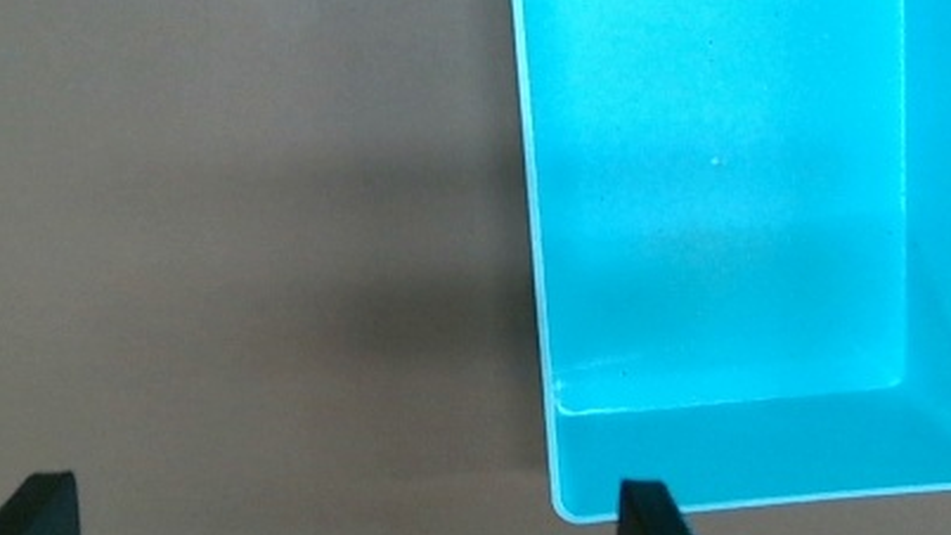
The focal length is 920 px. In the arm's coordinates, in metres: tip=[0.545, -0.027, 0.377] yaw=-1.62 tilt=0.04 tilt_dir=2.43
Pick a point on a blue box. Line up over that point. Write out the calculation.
Blue box: at (777, 53)
Where the gripper would land: (409, 175)
Error right in the picture ≈ 0.211 m
Error up in the picture ≈ 0.070 m
Picture right, in the arm's axes = (cos(yaw), sin(yaw)) = (cos(-1.62), sin(-1.62)) = (-0.049, -0.999)
Picture up, in the arm's axes = (-sin(yaw), cos(yaw)) = (0.999, -0.049)
Move = error right * picture right + error up * picture up = 0.211 * (-0.049, -0.999) + 0.070 * (0.999, -0.049) = (0.060, -0.214) m
New position = tip + move = (0.545, -0.027) + (0.060, -0.214) = (0.605, -0.241) m
Length of the move = sqrt(0.060^2 + (-0.214)^2) = 0.222 m
Lined up before the move (within 0.02 m)? 0.222 >= 0.02, so no
